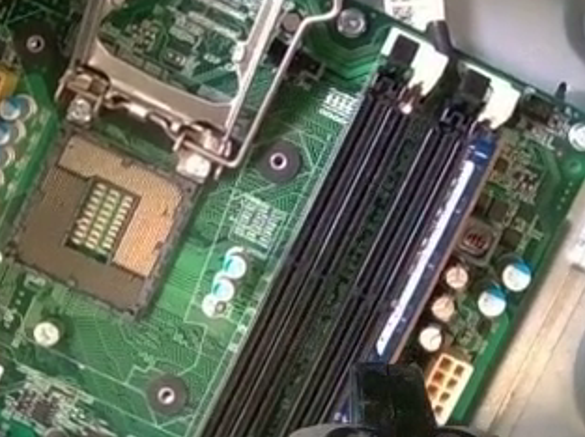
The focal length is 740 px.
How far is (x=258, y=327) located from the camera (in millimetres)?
208

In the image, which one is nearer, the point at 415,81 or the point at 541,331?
the point at 415,81

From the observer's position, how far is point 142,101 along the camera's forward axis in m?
0.20

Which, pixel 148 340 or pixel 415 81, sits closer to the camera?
pixel 415 81

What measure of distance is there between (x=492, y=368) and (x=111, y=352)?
11.3 centimetres

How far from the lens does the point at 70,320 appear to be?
0.715 ft

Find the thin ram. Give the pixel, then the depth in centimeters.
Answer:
(427, 264), 19.1 centimeters

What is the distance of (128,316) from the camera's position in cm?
21.3

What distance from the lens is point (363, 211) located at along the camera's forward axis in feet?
0.67

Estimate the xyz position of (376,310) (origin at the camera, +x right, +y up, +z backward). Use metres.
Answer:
(0.024, -0.025, -0.207)

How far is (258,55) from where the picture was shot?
18.4 cm

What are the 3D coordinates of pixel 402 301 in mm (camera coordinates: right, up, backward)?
(29, -21, -194)

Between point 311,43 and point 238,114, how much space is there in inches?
1.18

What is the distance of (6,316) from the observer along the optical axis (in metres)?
0.22

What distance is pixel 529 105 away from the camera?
0.650ft

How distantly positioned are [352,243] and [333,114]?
0.119 ft

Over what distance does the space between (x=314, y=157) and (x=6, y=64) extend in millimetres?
90
